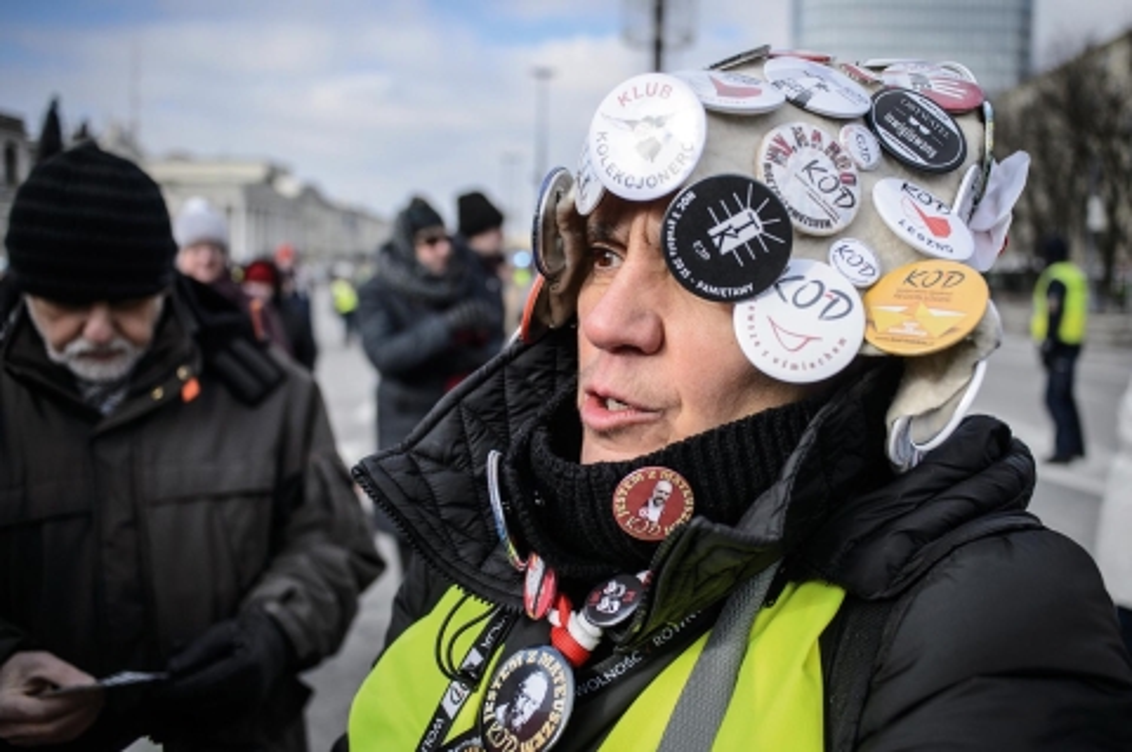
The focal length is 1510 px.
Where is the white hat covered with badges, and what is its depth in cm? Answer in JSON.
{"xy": [812, 218], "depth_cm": 68.4}
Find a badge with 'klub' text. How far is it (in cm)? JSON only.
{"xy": [647, 135], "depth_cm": 69.5}
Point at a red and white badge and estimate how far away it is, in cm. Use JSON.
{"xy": [803, 324], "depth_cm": 67.2}
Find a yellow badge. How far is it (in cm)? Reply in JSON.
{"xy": [925, 307], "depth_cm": 66.4}
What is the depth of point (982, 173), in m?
0.726
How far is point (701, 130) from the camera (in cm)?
68.5
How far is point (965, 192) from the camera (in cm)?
71.2
